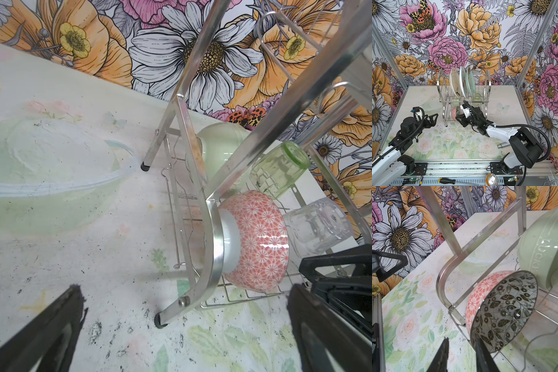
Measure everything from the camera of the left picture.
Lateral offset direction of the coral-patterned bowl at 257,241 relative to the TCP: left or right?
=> Right.
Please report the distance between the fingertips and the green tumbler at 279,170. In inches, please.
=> 13.7 inches.
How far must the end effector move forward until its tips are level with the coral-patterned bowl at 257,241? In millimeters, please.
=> 98 millimeters.
